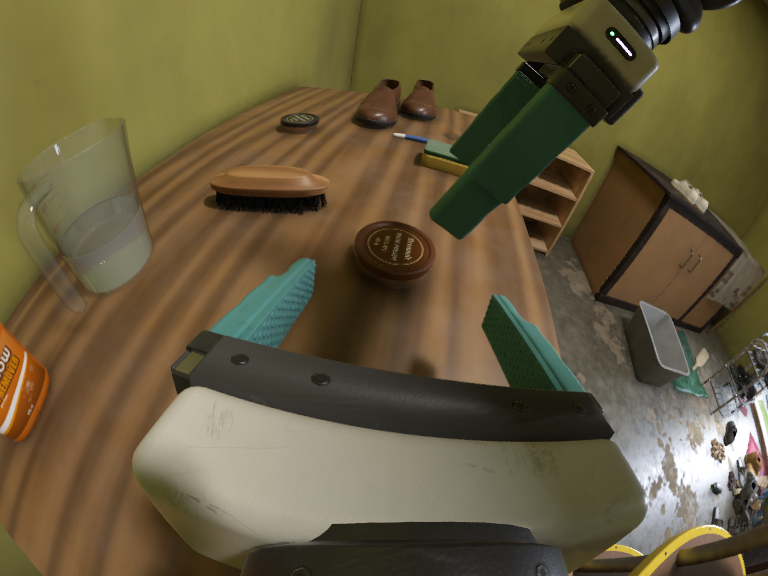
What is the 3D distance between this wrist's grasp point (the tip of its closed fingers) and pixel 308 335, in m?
0.09

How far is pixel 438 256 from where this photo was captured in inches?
12.57

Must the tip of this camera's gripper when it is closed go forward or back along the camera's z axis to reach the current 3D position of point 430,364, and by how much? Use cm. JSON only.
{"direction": "forward", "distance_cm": 4.4}

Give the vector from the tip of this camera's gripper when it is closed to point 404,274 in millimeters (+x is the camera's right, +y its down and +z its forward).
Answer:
(6, -16, 73)

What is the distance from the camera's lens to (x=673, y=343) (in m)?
1.12

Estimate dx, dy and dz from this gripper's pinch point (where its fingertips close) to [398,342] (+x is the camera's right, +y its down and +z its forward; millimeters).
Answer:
(0, 39, 54)

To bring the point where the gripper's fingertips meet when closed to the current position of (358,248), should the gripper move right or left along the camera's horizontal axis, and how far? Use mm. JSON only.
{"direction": "left", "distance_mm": 34}

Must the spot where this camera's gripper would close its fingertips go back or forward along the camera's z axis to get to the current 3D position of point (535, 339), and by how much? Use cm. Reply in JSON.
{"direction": "back", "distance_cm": 5.6}

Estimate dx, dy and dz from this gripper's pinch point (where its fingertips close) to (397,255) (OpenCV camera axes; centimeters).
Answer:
(0.1, -3.4, 9.0)

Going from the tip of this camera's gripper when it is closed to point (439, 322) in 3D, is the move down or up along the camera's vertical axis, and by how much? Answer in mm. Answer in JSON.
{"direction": "down", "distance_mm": 26}

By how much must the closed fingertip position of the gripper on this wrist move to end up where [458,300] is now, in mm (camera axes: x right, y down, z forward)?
(59, 8, 95)

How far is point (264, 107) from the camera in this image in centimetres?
63.7

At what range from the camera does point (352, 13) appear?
1034 millimetres

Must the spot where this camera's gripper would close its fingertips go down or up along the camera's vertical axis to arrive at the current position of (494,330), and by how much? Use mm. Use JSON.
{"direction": "down", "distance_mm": 20}

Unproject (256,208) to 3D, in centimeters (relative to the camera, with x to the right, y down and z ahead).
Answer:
(-15.4, -9.6, 33.4)

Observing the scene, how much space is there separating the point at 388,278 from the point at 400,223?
0.247ft

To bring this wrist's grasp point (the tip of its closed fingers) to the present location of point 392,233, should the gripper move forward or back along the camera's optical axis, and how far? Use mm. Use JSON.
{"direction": "forward", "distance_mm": 111}

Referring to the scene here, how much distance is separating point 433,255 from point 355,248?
2.88 inches

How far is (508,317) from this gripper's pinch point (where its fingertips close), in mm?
66

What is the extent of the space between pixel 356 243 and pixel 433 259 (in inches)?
2.86
